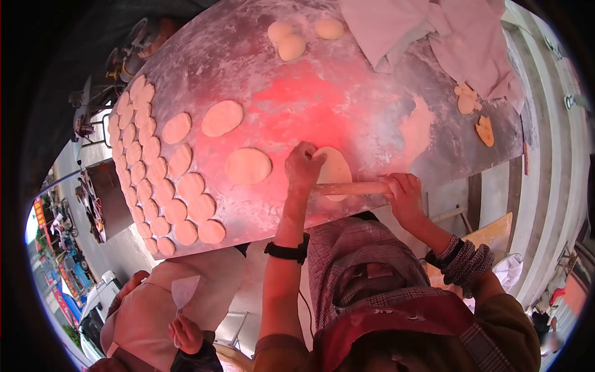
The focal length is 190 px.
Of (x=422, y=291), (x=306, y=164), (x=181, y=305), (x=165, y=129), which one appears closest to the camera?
(x=422, y=291)

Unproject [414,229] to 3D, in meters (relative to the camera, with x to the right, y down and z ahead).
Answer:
(0.207, 0.067, 0.348)

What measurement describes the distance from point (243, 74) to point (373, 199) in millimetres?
468

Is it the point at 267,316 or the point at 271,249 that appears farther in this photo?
the point at 271,249

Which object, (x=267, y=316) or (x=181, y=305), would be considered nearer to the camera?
(x=267, y=316)

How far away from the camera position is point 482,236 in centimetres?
68.8

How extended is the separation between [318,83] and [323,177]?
0.750ft

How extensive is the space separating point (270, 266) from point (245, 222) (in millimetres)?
231

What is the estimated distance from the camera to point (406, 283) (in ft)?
1.20

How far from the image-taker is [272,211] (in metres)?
0.50

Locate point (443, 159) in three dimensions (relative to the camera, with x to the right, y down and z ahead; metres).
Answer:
(0.335, -0.097, 0.403)

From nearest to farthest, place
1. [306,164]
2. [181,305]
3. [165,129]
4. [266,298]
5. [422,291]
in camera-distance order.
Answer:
1. [422,291]
2. [266,298]
3. [306,164]
4. [181,305]
5. [165,129]

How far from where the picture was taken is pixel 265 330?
0.24m

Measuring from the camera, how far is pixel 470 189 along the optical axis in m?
1.13

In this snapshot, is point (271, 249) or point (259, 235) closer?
point (271, 249)

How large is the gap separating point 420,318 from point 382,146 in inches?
14.33

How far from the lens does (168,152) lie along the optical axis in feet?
1.61

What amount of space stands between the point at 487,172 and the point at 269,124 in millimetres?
1291

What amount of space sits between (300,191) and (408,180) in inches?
8.89

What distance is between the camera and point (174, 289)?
16.72 inches

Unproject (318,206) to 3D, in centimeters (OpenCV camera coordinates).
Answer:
(1.0, 2.5, 48.6)

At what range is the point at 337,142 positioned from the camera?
1.407 ft

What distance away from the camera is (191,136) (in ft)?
1.48
